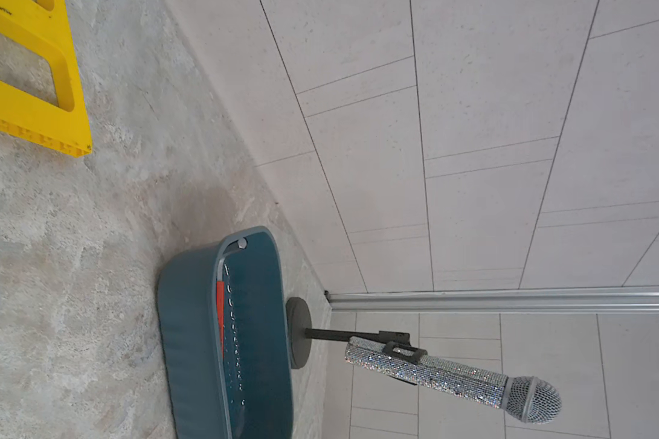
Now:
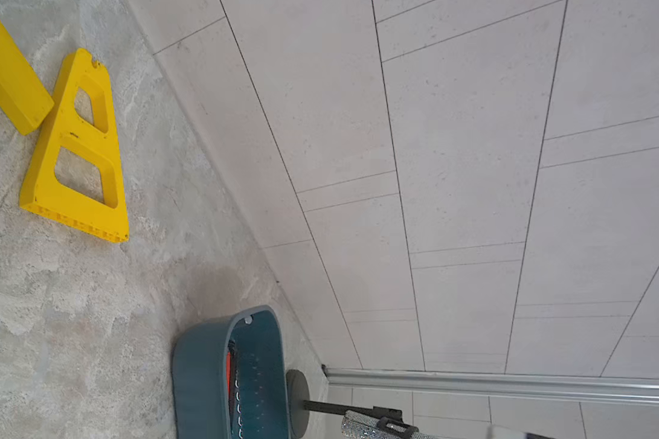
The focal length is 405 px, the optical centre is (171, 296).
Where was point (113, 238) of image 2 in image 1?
[73, 150]
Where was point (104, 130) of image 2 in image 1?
[48, 7]
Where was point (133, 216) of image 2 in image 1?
[98, 124]
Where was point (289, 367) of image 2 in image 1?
[289, 295]
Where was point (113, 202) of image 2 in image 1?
[69, 104]
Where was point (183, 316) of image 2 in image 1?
[168, 243]
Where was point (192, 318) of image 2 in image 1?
[179, 245]
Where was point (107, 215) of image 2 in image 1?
[62, 121]
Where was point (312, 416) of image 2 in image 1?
[314, 344]
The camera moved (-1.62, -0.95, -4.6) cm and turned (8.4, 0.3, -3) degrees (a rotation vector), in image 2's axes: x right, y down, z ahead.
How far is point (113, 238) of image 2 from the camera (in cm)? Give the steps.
In image 1: (73, 150)
Lens distortion: small, but non-square pixels can throw off triangulation
Depth by eye ~ 32.8 cm
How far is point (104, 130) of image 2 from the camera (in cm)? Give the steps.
In image 1: (48, 7)
Lens distortion: small, but non-square pixels can throw off triangulation
Depth by eye ~ 31.9 cm
